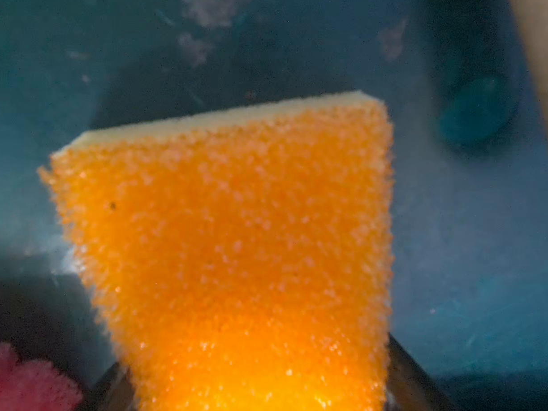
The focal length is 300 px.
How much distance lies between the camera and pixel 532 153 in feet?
0.288

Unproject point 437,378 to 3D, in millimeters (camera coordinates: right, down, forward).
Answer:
(60, 59, 122)

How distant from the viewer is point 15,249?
0.284 ft

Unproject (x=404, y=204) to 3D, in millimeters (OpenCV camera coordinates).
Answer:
(37, -1, 90)

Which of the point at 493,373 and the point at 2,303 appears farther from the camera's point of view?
the point at 493,373

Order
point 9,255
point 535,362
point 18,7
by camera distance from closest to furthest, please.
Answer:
point 18,7 < point 9,255 < point 535,362

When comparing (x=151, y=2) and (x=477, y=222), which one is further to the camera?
(x=477, y=222)

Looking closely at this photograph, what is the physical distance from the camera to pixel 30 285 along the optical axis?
9.2 cm

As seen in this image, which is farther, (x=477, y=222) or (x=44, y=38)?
(x=477, y=222)

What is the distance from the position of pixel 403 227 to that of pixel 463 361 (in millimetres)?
60

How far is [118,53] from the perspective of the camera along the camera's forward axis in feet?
0.220

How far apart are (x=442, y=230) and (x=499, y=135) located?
0.029 meters

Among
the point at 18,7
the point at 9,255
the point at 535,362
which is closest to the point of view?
the point at 18,7

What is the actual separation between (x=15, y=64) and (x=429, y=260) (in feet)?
0.411

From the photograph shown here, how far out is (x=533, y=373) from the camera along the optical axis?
0.125 m

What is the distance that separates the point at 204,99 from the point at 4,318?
9.5 centimetres

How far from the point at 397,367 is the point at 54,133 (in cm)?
10.7

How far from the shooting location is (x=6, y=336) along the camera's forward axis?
9.9 centimetres

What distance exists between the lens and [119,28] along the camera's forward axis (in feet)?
0.213

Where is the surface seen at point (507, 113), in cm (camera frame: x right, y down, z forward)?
(6.0, -2.3, 8.1)

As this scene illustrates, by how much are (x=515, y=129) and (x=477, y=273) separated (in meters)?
0.045

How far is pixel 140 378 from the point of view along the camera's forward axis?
0.079 m

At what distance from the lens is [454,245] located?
99 millimetres
